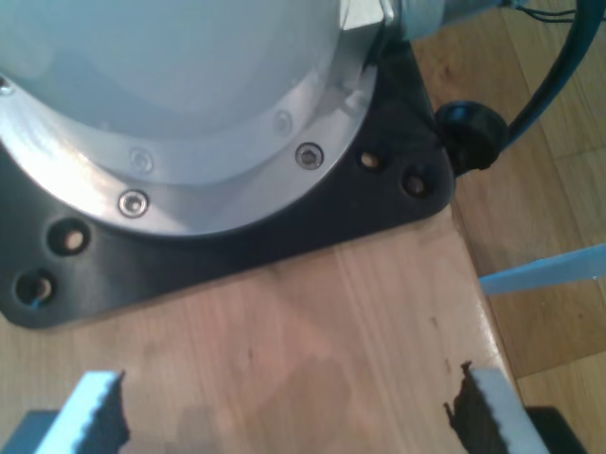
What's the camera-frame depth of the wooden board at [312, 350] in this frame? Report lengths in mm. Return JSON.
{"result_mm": 185}
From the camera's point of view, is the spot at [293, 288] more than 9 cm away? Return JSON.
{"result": true}
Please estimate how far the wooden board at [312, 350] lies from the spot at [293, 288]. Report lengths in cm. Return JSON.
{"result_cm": 2}
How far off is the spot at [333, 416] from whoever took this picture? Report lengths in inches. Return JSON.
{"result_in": 7}
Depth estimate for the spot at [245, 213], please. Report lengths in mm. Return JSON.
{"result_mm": 165}
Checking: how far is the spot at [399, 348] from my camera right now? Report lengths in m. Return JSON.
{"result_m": 0.19}
